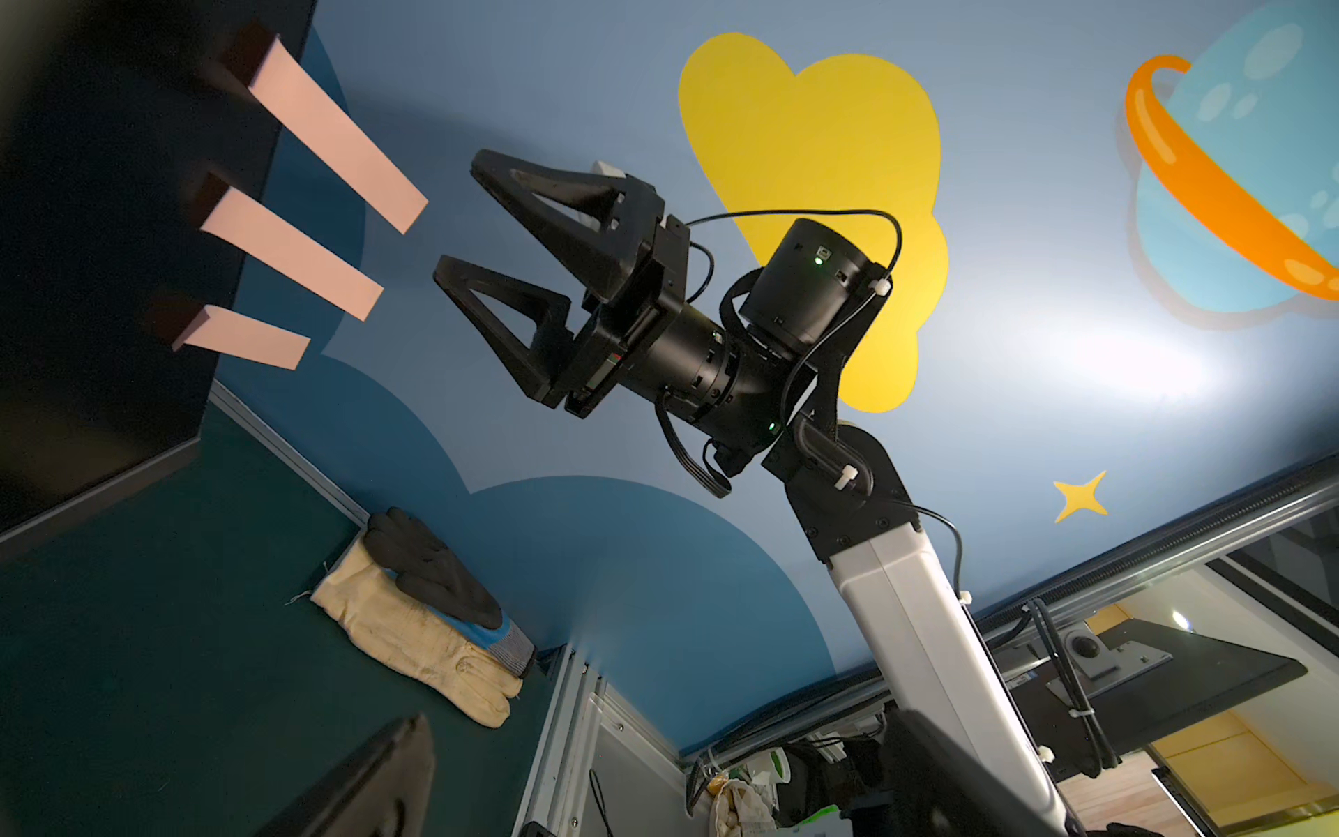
**how long is the black glove near 402,545
Round it. Don't use digits.**
Seventeen centimetres.

**dist the pale pink paper sticky note near 239,219 to the black glove near 402,545? Round it. Don't use digits.**
Forty centimetres.

**How about the black glove near 402,545, does it exceed 4 centimetres across?**
Yes.

**In this picture, how far from the camera is the beige fabric glove near 388,623? Round it. Don't use digits.**
Forty-eight centimetres.

